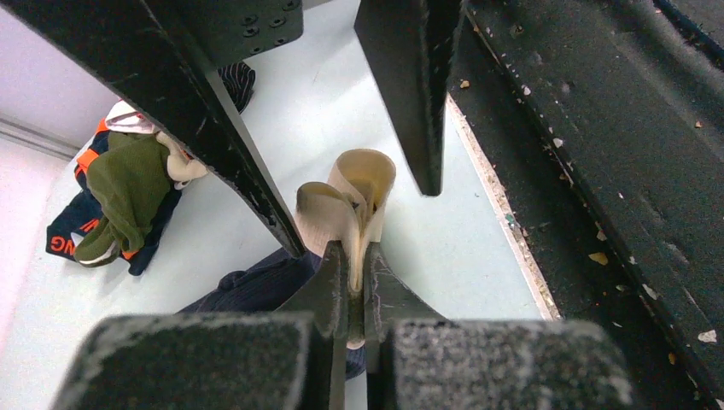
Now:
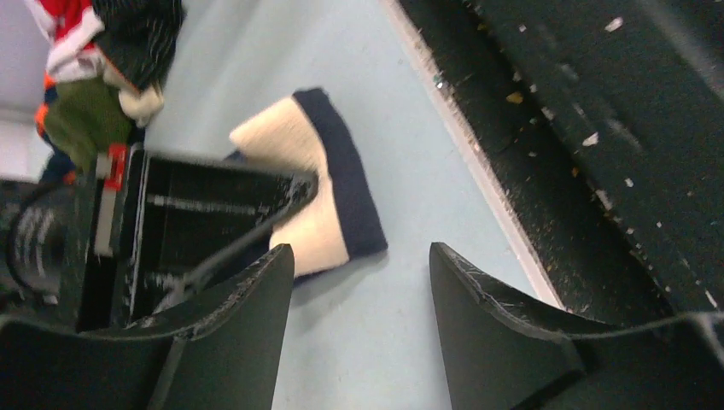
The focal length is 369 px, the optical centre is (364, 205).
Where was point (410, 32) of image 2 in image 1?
[483, 164]
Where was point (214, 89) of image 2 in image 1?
hidden
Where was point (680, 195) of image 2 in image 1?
out of view
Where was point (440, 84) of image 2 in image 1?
[513, 223]
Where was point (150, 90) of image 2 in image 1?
[199, 158]
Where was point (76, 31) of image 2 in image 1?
hidden
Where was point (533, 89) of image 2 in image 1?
[632, 260]
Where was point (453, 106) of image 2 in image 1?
[526, 249]
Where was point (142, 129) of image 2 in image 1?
[178, 190]
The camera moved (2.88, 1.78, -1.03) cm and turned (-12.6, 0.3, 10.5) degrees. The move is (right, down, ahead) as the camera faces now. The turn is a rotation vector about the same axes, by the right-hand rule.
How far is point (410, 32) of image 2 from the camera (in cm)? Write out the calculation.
Match in image 1: (483, 164)
Lens distortion: small
With the camera's turn undone = (483, 164) rotated by (12.6, -0.3, -10.5) degrees = (470, 56)
Parallax in x = 470 - 410 = 60 px
Pixels from centre = 470 - 364 = 106 px
Depth = (focal length · move right - pixels from centre · move ahead) / parallax = (369 · 2.88 - 106 · (-1.03)) / 60 = (1062.72 - (-109.18)) / 60 = 1171.9 / 60 = 19.5 cm
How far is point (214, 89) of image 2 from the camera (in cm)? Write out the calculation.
Match in image 1: hidden, so can't triangulate
Depth ≈ 28.3 cm
